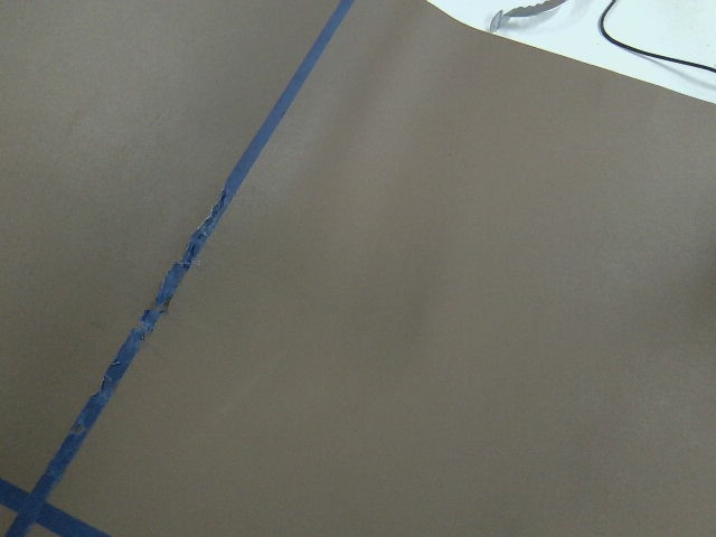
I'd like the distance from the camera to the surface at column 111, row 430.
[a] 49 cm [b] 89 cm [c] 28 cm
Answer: [c] 28 cm
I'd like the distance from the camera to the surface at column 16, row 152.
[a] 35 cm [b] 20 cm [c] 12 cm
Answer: [a] 35 cm
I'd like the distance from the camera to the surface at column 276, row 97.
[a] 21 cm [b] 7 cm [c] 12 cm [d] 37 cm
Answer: [d] 37 cm
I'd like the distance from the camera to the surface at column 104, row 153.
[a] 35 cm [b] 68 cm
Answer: [a] 35 cm
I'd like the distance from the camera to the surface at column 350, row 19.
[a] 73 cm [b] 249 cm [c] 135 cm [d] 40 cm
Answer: [d] 40 cm
